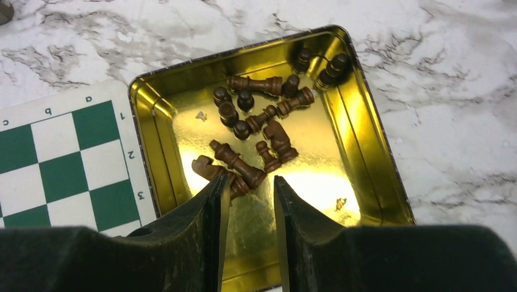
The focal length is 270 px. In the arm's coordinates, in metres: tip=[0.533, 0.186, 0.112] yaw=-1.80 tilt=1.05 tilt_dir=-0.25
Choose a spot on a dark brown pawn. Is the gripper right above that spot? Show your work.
Dark brown pawn: at (272, 162)
Where the gripper would land: (251, 185)
Offset right in the picture ≈ 0.017 m
Offset up in the picture ≈ 0.019 m
Picture right, in the arm's axes = (cos(yaw), sin(yaw)) = (cos(-1.80), sin(-1.80)) = (-0.227, -0.974)
Picture up, in the arm's axes = (-sin(yaw), cos(yaw)) = (0.974, -0.227)
Move = offset right * picture right + offset up * picture up = 0.017 * (-0.227, -0.974) + 0.019 * (0.974, -0.227) = (0.015, -0.021) m
Goal = tip + move = (0.533, 0.186) + (0.015, -0.021) = (0.548, 0.165) m
Length of the move = sqrt(0.015^2 + (-0.021)^2) = 0.026 m
Lined up (within 0.02 m)? 0.026 >= 0.02, so no
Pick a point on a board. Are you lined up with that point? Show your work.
Board: at (74, 182)
Where the gripper would land: (251, 185)
Offset right in the picture ≈ -0.156 m
Offset up in the picture ≈ 0.004 m
Picture right, in the arm's axes = (cos(yaw), sin(yaw)) = (cos(-1.80), sin(-1.80)) = (-0.227, -0.974)
Picture up, in the arm's axes = (-sin(yaw), cos(yaw)) = (0.974, -0.227)
Move = offset right * picture right + offset up * picture up = -0.156 * (-0.227, -0.974) + 0.004 * (0.974, -0.227) = (0.039, 0.151) m
Goal = tip + move = (0.533, 0.186) + (0.039, 0.151) = (0.572, 0.337) m
Length of the move = sqrt(0.039^2 + 0.151^2) = 0.156 m
Lined up (within 0.02 m)? 0.156 >= 0.02, so no
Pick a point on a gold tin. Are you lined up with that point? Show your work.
Gold tin: at (341, 174)
Where the gripper would land: (251, 185)
Offset right in the picture ≈ 0.081 m
Offset up in the picture ≈ 0.010 m
Picture right, in the arm's axes = (cos(yaw), sin(yaw)) = (cos(-1.80), sin(-1.80)) = (-0.227, -0.974)
Picture up, in the arm's axes = (-sin(yaw), cos(yaw)) = (0.974, -0.227)
Move = offset right * picture right + offset up * picture up = 0.081 * (-0.227, -0.974) + 0.010 * (0.974, -0.227) = (-0.009, -0.081) m
Goal = tip + move = (0.533, 0.186) + (-0.009, -0.081) = (0.524, 0.105) m
Length of the move = sqrt((-0.009)^2 + (-0.081)^2) = 0.081 m
Lined up (within 0.02 m)? 0.081 >= 0.02, so no
